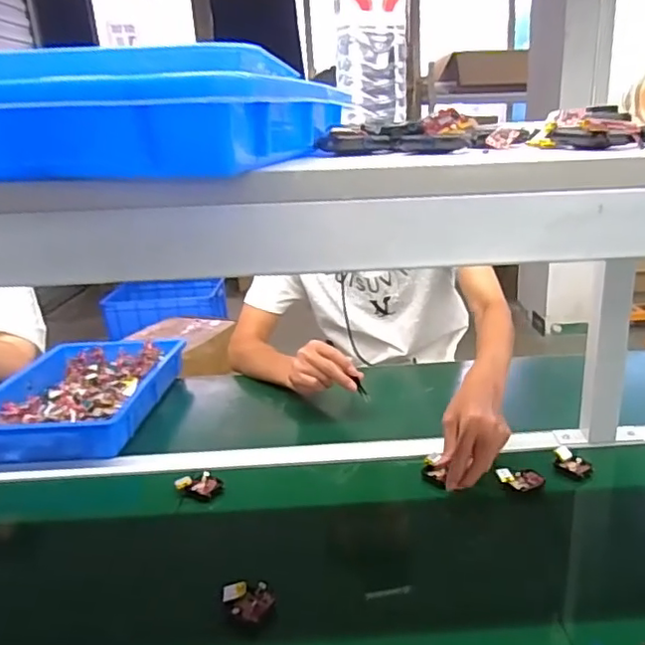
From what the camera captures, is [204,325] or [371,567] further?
[204,325]

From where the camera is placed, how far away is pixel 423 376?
1.240 meters

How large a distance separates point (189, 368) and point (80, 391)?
5.141ft

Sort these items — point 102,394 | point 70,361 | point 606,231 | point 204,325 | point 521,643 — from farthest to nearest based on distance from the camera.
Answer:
1. point 204,325
2. point 70,361
3. point 102,394
4. point 521,643
5. point 606,231

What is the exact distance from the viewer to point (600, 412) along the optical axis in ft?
2.533

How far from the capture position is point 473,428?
0.711 m

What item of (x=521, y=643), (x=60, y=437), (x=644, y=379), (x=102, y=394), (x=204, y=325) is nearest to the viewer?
(x=521, y=643)

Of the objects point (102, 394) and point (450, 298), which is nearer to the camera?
point (102, 394)

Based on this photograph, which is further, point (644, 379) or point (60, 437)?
point (644, 379)

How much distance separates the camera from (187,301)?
288.2 centimetres

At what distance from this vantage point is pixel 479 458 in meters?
0.710

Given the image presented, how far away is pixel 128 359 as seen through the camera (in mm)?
1131

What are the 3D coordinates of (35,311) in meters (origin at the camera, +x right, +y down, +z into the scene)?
(-0.545, -0.019, 1.214)

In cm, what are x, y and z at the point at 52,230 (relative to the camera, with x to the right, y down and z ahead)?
(-14.5, -5.0, 34.4)

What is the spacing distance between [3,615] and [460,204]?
4.444 feet

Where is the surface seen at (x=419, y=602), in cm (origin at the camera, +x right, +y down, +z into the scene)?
(19.6, 55.7, 115.7)

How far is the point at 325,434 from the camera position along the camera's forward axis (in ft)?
3.165

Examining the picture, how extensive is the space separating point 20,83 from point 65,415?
2.479 ft

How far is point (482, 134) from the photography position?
0.405m

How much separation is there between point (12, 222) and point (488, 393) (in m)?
0.587

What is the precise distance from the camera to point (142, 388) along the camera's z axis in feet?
3.141

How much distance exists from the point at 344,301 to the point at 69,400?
0.492 metres

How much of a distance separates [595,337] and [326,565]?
2.535ft
